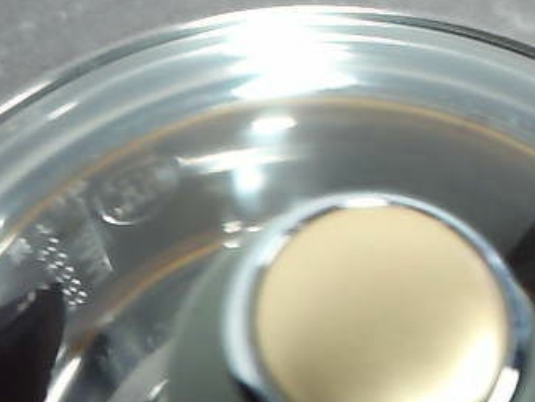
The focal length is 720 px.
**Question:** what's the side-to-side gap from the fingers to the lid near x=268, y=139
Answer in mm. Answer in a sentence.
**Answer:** The TCP must translate sideways to align with the lid near x=268, y=139, by 12 millimetres left.

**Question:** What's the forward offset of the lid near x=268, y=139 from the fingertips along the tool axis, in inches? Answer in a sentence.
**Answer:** The fingertips would come level with the lid near x=268, y=139 after a forward move of 3.5 inches.

